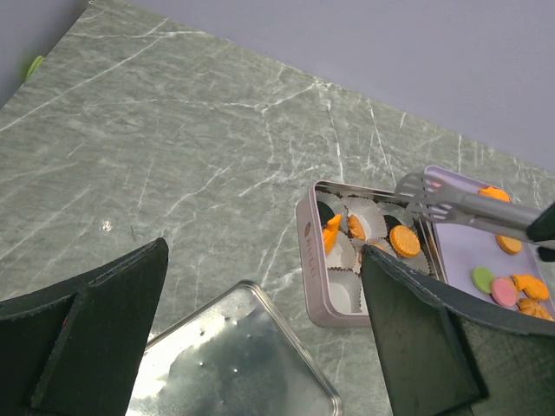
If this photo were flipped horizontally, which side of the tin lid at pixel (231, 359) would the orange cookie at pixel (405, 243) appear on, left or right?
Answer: left
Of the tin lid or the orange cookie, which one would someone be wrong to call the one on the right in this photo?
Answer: the tin lid
